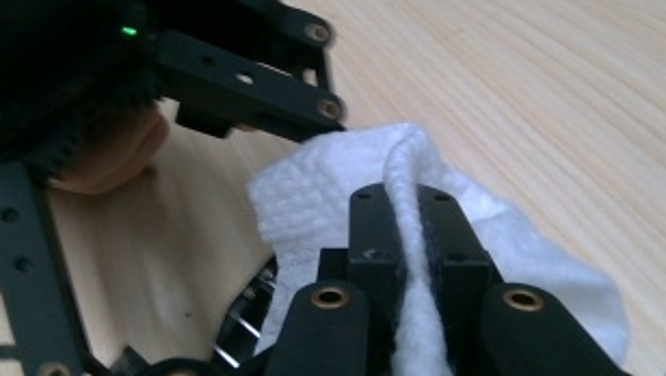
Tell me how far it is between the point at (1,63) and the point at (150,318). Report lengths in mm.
About 96mm.
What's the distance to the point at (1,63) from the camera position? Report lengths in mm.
That's 97mm.
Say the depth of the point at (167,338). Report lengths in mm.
Depth: 158mm.
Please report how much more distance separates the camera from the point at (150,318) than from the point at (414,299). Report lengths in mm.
I'd say 85mm.
